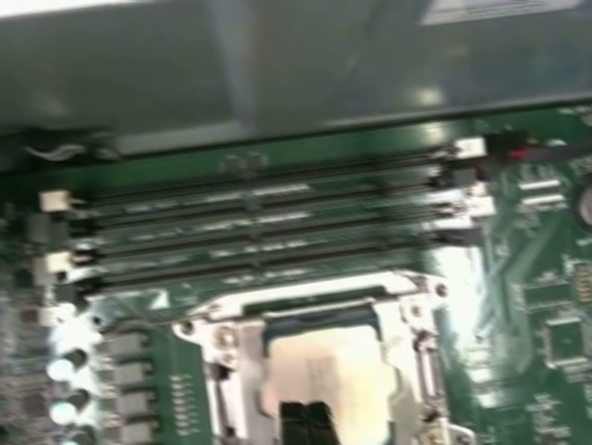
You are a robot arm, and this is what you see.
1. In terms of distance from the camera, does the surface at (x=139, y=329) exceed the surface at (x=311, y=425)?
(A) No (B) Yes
B
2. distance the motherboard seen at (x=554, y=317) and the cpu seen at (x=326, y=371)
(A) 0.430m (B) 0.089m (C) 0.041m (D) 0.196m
B
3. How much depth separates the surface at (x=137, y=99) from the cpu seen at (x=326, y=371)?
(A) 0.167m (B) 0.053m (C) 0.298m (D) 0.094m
B
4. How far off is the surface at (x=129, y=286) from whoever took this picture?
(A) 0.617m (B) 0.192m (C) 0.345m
B
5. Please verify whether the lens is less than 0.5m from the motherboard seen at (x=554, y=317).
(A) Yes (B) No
A
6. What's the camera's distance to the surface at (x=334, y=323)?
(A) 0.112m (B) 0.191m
B
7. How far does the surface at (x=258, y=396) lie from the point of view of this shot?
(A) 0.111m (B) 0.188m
B
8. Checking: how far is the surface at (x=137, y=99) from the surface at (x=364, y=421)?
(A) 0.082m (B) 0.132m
B
